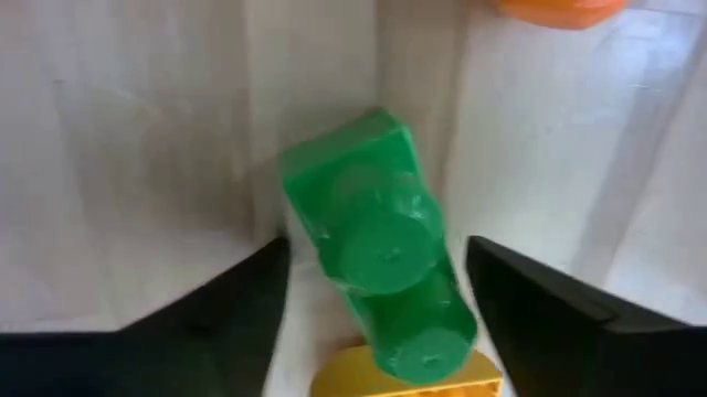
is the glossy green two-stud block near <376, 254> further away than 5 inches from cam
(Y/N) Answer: N
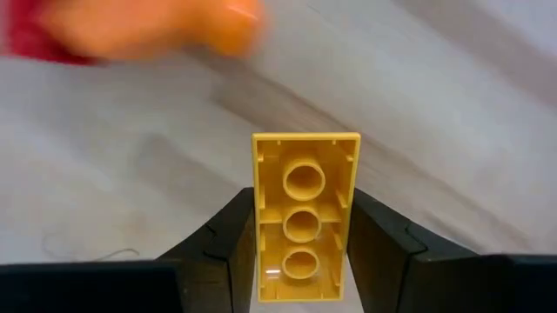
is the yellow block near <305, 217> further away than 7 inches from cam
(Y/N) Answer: N
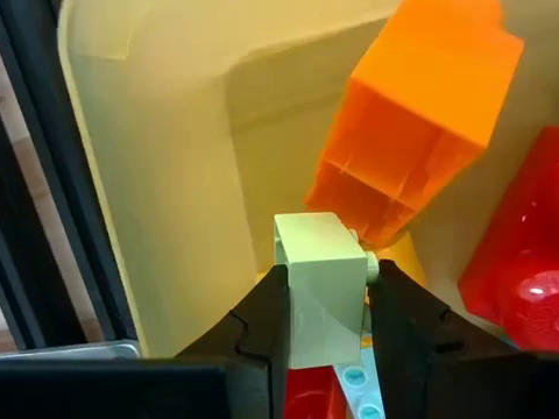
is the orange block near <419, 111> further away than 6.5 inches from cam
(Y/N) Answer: N
